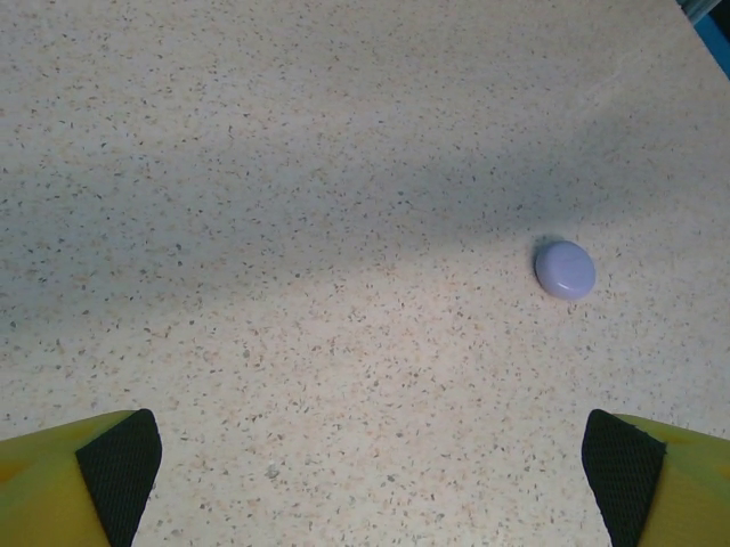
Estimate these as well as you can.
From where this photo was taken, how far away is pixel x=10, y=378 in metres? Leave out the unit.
0.239
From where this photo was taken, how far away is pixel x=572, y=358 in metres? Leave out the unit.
0.341
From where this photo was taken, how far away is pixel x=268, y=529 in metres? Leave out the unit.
0.246
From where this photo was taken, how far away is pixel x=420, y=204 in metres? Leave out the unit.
0.355
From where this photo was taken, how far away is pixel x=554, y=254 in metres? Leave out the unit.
0.349
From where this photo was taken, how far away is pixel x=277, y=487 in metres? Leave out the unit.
0.255
